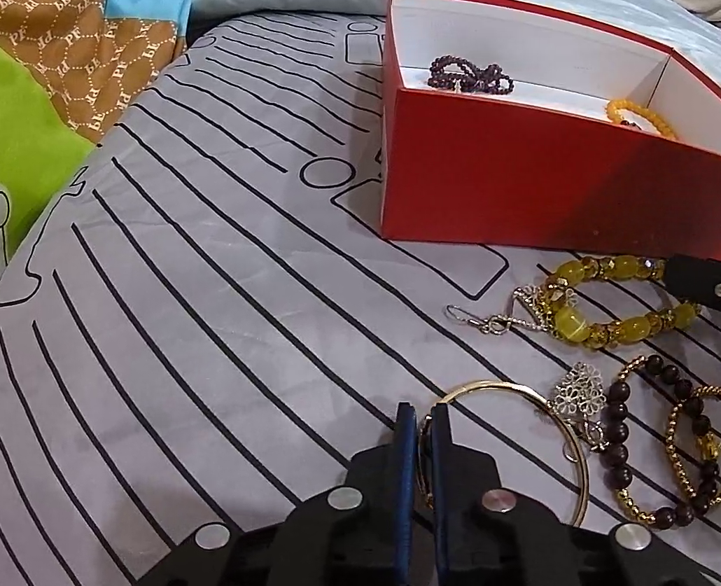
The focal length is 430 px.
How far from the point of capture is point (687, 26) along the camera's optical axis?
1.907 feet

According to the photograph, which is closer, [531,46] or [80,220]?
[80,220]

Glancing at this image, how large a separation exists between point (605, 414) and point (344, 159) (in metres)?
0.160

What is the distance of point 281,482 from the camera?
11.5 cm

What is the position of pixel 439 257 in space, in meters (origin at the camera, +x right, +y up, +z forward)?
(0.031, 0.014, 0.167)

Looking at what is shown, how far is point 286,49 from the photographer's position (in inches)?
11.70

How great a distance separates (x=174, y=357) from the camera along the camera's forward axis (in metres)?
0.136

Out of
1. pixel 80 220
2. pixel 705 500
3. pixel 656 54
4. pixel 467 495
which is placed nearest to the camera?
pixel 467 495

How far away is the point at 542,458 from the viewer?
0.392ft

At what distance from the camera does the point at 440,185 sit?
149 mm

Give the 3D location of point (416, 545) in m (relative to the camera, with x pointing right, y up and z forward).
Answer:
(0.013, -0.070, 0.105)

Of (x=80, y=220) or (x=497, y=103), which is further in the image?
(x=80, y=220)

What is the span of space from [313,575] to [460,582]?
0.026m

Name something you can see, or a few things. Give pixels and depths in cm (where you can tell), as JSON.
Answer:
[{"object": "gold bangle", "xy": [544, 407]}, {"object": "silver flower charm", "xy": [579, 395], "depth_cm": 13.1}, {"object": "gold bead chain", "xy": [712, 444]}, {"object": "silver hook earring", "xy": [492, 321], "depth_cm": 14.9}, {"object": "dark bead bracelet", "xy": [621, 449]}]

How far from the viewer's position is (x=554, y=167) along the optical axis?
0.452ft

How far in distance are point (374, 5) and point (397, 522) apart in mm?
415

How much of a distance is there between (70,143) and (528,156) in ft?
1.015

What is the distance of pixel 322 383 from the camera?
0.134m
